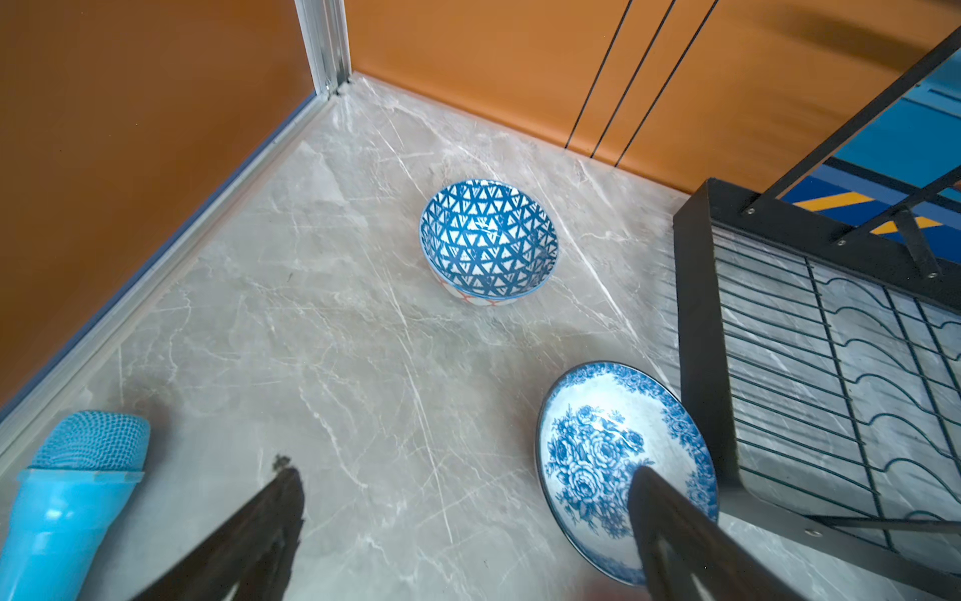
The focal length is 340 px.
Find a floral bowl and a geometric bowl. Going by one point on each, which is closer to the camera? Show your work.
Floral bowl: pixel (597, 458), depth ≈ 25.7 cm
Geometric bowl: pixel (488, 240), depth ≈ 33.1 cm
Compare the depths: 25.7 < 33.1
Answer: floral bowl
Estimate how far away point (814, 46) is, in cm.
31.9
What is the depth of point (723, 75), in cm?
35.7
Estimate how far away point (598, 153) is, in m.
0.464
